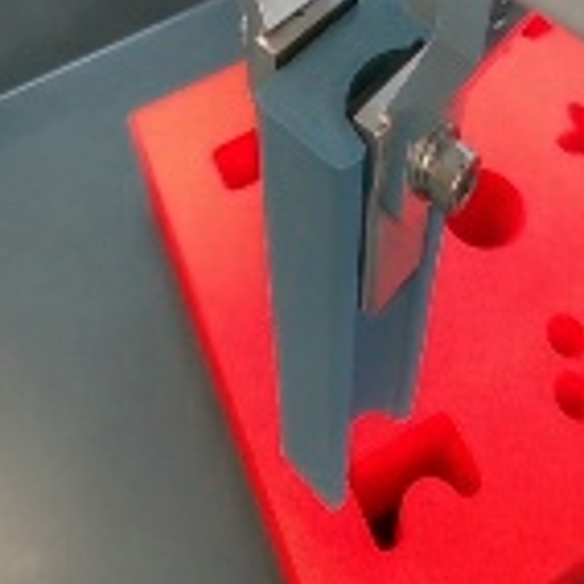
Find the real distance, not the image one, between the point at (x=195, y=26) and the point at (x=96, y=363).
19.8 cm.

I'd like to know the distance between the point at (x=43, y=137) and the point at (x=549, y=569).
32.2 cm.

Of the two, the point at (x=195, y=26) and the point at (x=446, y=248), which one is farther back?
The point at (x=195, y=26).

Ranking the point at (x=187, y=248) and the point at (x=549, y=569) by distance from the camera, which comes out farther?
The point at (x=187, y=248).

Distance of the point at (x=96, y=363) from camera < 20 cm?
No.

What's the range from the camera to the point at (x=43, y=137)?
38.3 cm.

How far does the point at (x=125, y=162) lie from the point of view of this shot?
37.0 cm.

